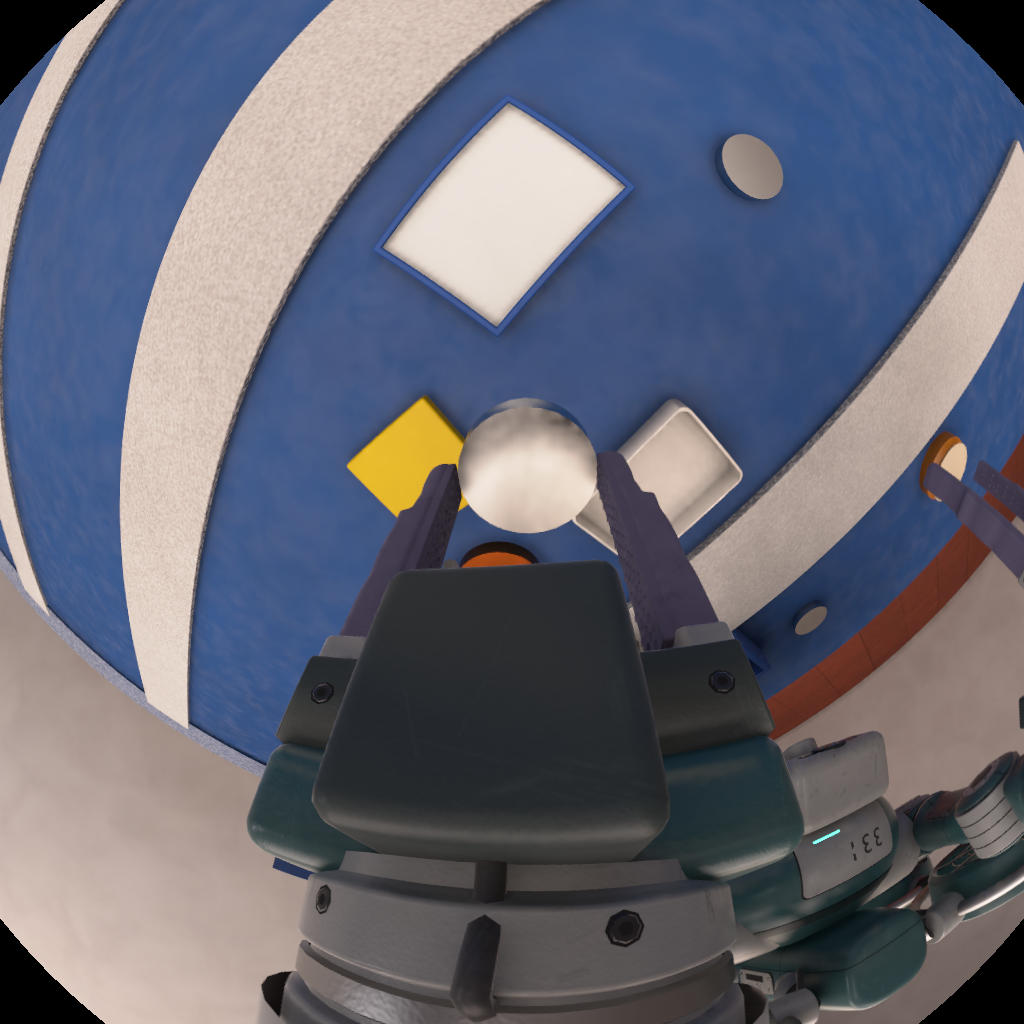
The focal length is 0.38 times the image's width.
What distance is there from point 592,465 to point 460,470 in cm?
5.6

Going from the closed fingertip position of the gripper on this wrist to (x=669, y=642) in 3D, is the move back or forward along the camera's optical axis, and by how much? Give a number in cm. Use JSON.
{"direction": "back", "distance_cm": 9.2}

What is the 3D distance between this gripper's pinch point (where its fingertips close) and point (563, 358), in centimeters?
17.0

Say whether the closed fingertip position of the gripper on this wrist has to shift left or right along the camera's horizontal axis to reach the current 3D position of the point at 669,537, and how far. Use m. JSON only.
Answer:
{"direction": "right", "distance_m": 0.037}

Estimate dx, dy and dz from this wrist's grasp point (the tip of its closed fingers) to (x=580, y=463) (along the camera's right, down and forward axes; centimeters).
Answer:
(2.2, -0.5, -0.4)

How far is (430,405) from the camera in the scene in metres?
0.306

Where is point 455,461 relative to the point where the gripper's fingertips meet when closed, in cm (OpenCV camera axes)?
(-5.5, -2.7, 16.3)

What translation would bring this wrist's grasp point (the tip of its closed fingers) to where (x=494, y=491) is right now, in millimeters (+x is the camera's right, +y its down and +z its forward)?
(-14, 7, 4)

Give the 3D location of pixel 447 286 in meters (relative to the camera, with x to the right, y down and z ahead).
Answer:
(-0.048, -0.166, 0.255)

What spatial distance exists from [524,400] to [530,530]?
5.9 cm

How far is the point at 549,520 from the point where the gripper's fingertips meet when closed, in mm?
25

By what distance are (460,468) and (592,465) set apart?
5.6cm

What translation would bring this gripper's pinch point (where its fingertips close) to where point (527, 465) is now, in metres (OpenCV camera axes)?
(0.000, -0.004, -0.003)

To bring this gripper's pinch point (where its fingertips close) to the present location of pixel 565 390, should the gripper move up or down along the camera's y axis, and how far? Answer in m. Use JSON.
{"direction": "up", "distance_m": 0.084}

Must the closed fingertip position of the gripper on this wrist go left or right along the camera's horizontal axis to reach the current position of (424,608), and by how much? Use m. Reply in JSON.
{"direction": "left", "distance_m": 0.017}

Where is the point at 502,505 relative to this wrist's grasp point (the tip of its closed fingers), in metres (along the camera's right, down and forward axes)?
(-0.011, 0.013, 0.008)

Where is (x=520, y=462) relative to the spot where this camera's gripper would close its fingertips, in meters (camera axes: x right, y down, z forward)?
(-0.003, -0.005, -0.004)

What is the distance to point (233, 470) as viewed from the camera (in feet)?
1.145

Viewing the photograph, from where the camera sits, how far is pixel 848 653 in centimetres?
200.6

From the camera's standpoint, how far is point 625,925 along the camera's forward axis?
2.0 centimetres
